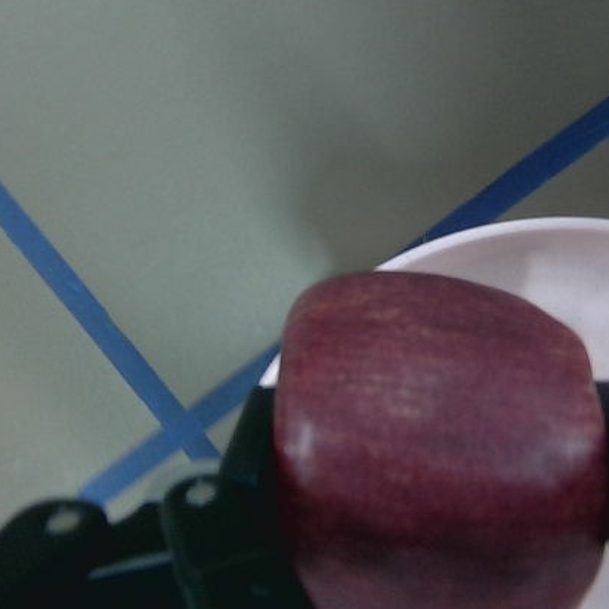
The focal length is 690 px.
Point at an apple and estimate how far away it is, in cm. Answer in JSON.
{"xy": [441, 467], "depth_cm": 11.9}
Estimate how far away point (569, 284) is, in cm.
20.1
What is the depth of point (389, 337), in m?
0.129
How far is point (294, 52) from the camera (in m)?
0.203
